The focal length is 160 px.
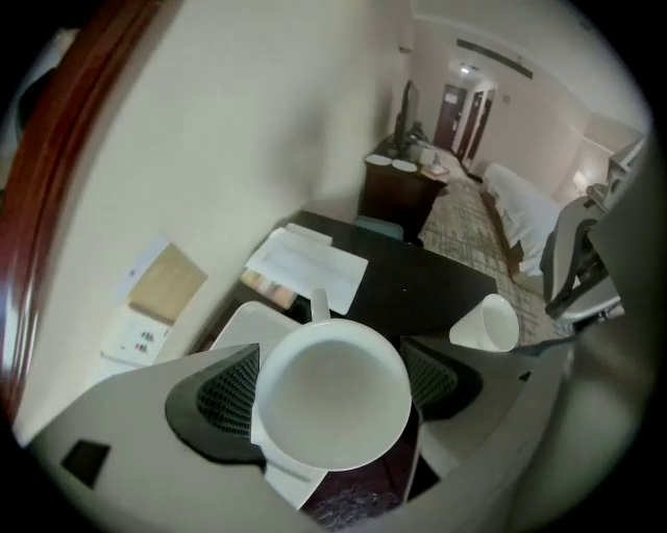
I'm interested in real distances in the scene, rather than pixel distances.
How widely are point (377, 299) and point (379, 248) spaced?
120 millimetres

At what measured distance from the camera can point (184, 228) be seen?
0.175 meters

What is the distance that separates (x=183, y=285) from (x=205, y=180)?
0.166 metres

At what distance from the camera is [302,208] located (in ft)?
1.457

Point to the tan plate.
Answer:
(167, 283)

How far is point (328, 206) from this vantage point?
60.6 cm

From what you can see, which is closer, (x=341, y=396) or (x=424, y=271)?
(x=341, y=396)

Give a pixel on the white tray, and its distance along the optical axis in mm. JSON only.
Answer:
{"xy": [242, 326], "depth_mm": 228}

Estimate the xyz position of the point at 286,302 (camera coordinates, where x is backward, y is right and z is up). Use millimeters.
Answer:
(-256, -74, -65)

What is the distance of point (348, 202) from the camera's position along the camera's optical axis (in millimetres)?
828

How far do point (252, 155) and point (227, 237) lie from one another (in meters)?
0.155

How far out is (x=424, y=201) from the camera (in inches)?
32.98

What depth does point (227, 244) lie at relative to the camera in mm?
256

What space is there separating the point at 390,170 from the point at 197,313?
3.307 ft

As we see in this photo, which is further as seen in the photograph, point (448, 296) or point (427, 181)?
point (427, 181)

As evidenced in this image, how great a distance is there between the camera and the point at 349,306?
0.249 m

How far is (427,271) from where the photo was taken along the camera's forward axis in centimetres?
30.0

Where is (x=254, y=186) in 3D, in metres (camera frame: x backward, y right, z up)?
(-0.264, -0.143, 0.147)

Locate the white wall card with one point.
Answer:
(137,337)

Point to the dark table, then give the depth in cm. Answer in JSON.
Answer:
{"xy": [439, 281], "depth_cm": 28.5}

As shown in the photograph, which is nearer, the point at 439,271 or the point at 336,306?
the point at 336,306

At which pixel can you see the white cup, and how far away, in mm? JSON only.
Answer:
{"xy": [334, 401], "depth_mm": 77}
